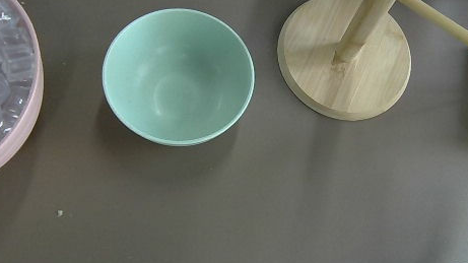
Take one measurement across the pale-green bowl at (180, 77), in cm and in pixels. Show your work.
Physical span: about 13.4 cm
Edges: (102, 77), (254, 77)
Span in the image = 254 - 102 = 152 px
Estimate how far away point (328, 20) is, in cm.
52.0
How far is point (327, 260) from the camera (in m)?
0.449
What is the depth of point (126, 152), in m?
0.450
